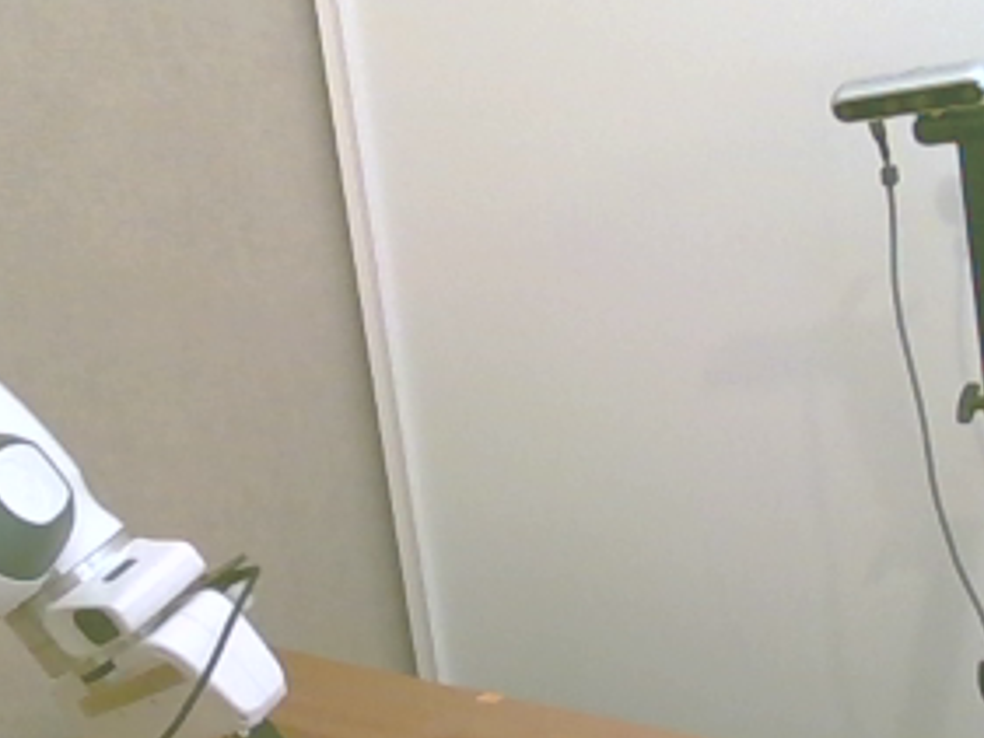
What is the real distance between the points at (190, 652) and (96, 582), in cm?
7.6
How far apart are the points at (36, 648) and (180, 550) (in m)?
0.105
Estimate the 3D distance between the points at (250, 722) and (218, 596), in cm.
7.7
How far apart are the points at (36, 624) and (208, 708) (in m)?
0.109
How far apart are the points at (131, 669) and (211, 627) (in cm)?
7.9
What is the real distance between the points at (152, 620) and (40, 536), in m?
0.083
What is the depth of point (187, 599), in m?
0.763
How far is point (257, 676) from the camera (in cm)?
75.9
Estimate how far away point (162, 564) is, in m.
0.761
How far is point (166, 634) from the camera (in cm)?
74.4
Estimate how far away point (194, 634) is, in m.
0.749
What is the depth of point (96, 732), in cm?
87.6
